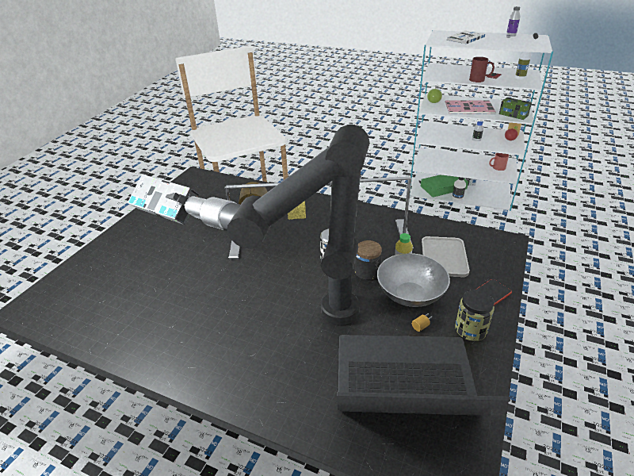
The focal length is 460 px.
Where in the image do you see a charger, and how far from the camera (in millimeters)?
(421,322), 1176 millimeters

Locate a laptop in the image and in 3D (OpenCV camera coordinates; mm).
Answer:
(408, 375), at (213, 320, 1069)

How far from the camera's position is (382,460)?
925 millimetres

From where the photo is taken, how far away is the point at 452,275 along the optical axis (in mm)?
1349

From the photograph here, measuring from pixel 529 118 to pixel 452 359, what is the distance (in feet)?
5.79

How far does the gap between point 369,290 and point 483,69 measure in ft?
5.12

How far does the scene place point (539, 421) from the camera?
5.320 feet

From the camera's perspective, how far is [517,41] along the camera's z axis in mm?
2284

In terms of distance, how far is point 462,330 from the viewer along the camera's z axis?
115.2 cm

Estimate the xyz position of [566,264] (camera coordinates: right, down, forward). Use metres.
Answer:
(1.236, 0.132, 2.278)

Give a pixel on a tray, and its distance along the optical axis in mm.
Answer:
(447, 254), 1429 mm

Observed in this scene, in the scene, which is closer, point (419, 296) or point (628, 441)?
point (419, 296)

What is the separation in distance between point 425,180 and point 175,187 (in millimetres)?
1997

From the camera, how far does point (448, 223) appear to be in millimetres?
1565

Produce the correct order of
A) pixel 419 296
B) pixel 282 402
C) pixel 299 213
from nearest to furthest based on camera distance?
pixel 282 402 < pixel 419 296 < pixel 299 213

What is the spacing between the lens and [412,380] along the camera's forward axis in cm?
105.7

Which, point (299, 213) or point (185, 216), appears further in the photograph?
point (299, 213)

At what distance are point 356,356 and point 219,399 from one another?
334mm

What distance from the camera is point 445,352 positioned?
1118 mm

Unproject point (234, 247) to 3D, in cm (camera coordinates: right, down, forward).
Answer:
(-26.4, 2.9, 147.8)

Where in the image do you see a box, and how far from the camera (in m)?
(156,200), 1.165 m
